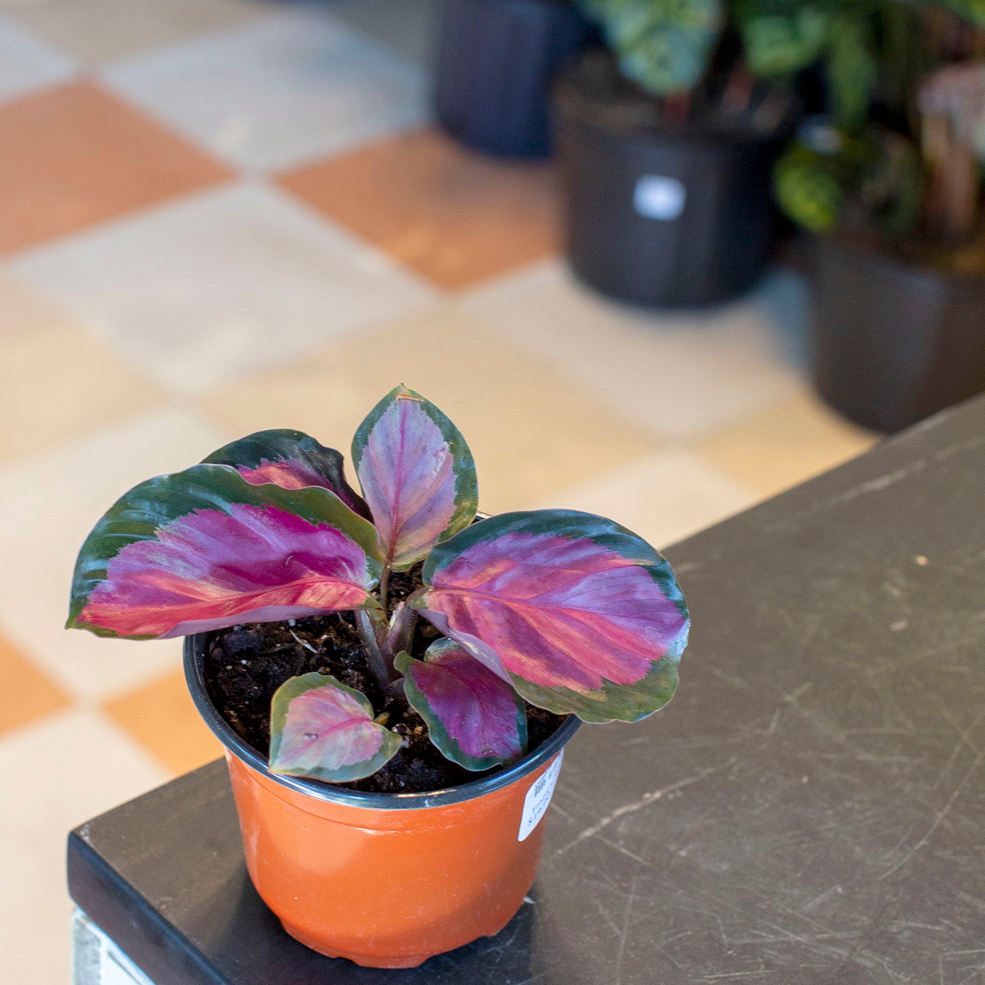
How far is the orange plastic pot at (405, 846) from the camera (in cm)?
71.0
